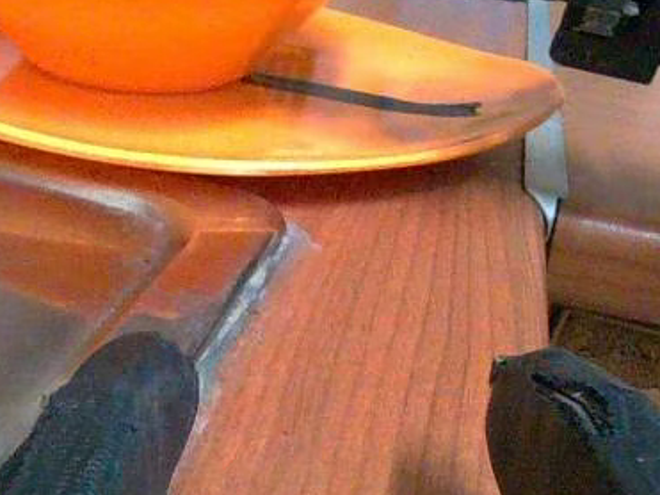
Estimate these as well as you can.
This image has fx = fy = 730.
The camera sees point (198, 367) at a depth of 13.1cm.
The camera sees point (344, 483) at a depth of 12.0cm.
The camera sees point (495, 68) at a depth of 30.9cm.
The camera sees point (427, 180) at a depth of 22.9cm.
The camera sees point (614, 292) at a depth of 24.4cm.
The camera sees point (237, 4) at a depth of 21.3cm.
